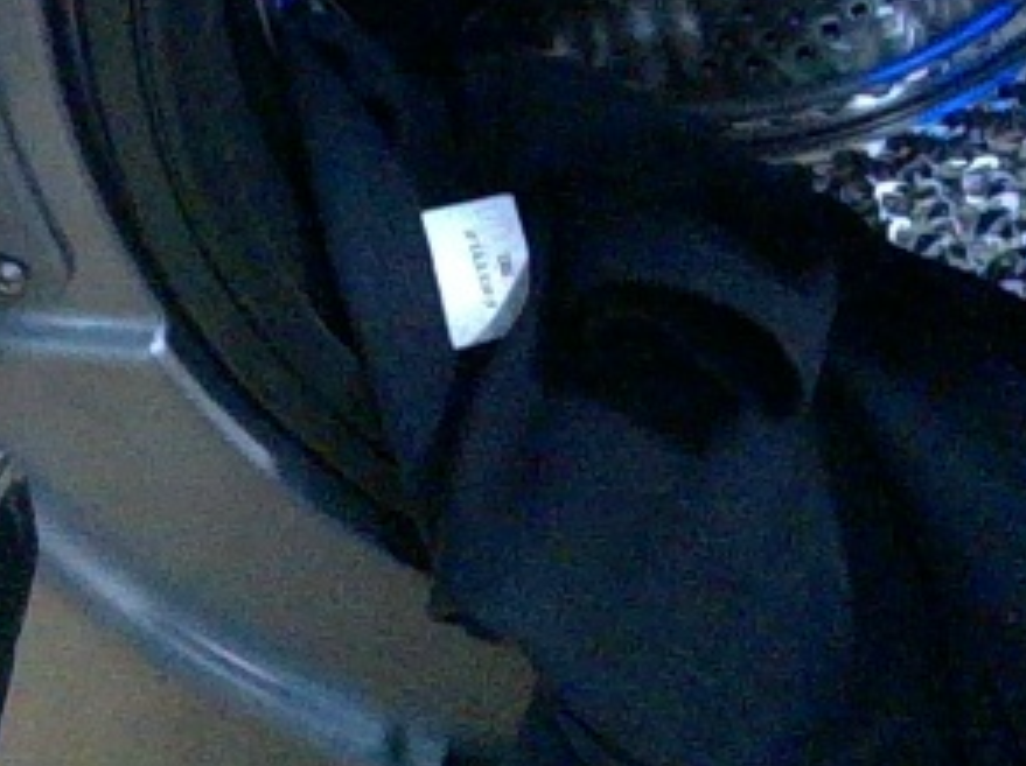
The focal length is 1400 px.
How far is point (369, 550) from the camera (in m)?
0.368
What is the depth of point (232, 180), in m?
0.336
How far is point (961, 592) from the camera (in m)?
0.334
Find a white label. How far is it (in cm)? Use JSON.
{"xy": [470, 271], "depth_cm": 35.6}
